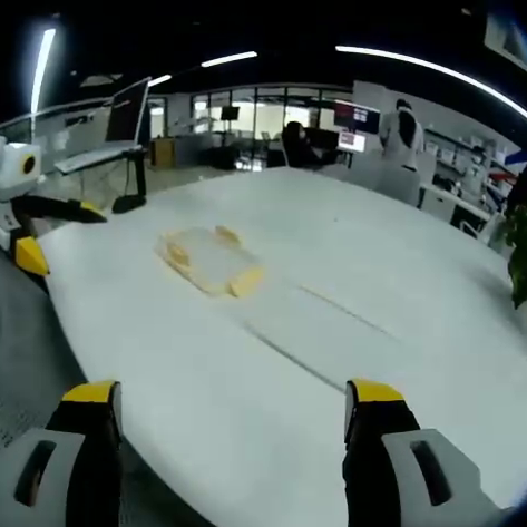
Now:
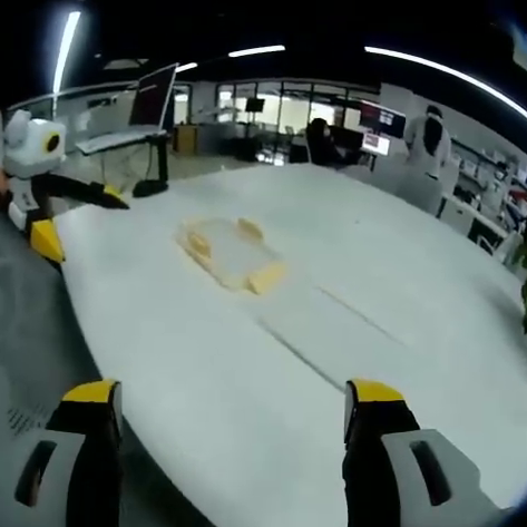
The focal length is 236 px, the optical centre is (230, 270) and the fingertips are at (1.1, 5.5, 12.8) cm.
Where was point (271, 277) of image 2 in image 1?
[252, 280]
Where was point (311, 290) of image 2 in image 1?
[292, 290]
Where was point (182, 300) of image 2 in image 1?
[164, 309]
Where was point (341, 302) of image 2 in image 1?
[324, 300]
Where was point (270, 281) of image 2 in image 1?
[250, 284]
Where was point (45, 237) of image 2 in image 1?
[29, 254]
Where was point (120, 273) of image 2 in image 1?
[104, 287]
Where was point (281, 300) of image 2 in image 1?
[263, 302]
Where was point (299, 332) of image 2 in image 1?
[283, 332]
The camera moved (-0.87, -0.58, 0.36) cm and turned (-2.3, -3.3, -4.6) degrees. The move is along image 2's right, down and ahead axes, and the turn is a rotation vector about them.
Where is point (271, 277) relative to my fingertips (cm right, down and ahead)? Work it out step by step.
Match in image 1: (252, 280)
Lens distortion: small
Without the rotation = (252, 280) rotated by (2.3, 3.3, 4.6) degrees = (265, 273)
Parallax in x = 265 − 271 = -6 px, too small to triangulate
Depth by eye ≈ 32.5 cm
Right of the camera = (x − centre x) × depth / focal length = (271 − 230) × 32.5 / 236 = 5.6 cm
Down from the camera = (y − centre y) × depth / focal length = (277 − 270) × 32.5 / 236 = 1.0 cm
Offset = (right, down, depth) − fingertips = (5.6, 1.0, 32.5) − (1.1, 5.5, 12.8) = (4.5, -4.5, 19.7) cm
Between the fingers? no
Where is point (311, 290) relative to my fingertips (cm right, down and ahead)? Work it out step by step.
Match in image 1: (292, 290)
Lens distortion: small
Without the rotation = (292, 290) rotated by (2.3, 3.3, 4.6) degrees = (305, 286)
Parallax in x = 305 − 311 = -6 px, too small to triangulate
Depth by eye ≈ 30.9 cm
Right of the camera ≈ 11.0 cm
Down from the camera ≈ 2.7 cm
Offset = (right, down, depth) − fingertips = (11.0, 2.7, 30.9) − (1.1, 5.5, 12.8) = (9.9, -2.8, 18.1) cm
Between the fingers? no
